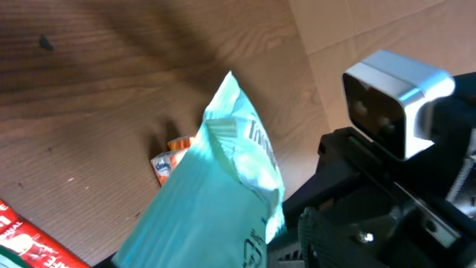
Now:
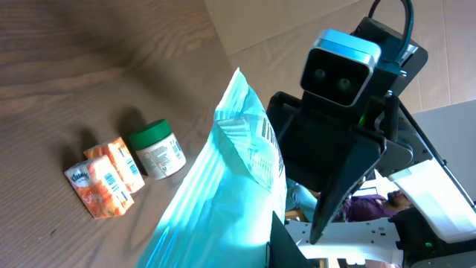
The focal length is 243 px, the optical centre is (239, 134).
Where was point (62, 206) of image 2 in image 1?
[146, 191]
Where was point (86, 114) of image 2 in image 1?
[172, 107]
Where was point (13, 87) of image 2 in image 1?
[118, 79]
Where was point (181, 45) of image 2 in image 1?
[261, 42]
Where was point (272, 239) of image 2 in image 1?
on the gripper
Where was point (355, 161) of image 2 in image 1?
moved
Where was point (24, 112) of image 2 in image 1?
[124, 101]
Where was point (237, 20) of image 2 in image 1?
[321, 16]
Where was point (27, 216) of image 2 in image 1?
[119, 196]
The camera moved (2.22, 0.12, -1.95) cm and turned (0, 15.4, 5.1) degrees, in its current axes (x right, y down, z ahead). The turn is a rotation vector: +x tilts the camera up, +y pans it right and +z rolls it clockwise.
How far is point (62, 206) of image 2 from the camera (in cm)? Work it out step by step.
In image 1: (146, 191)
Lens distortion: small
Corrected for the turn = (146, 191) rotated by (0, -15.4, -5.1) degrees = (67, 212)
Parallax in y = 212 − 206 = 6 px, too small to triangulate
Depth ≈ 28.2 cm
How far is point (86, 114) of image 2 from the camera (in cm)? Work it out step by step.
In image 1: (172, 107)
Lens distortion: small
Corrected for the turn = (172, 107) rotated by (0, -15.4, -5.1) degrees = (92, 114)
Parallax in x = 92 − 86 = 6 px, too small to triangulate
Depth ≈ 33.8 cm
